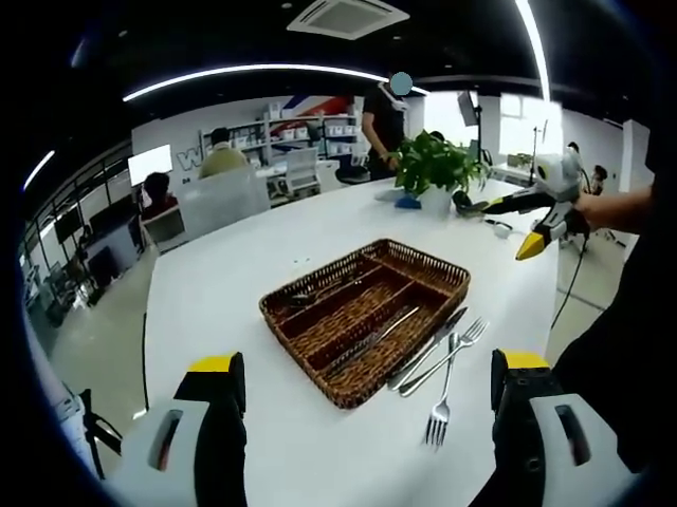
[request] Along the viewing direction, how far away is the surface at 383,71?
[reply] About 11.8 feet
[request] depth check: the surface at 316,267 vs the surface at 335,131, which is farther
[reply] The surface at 335,131
[request] What is the distance between the camera and the surface at 312,402?
[reply] About 0.8 feet
[request] What's the depth to the surface at 501,330?
[reply] About 1.1 feet
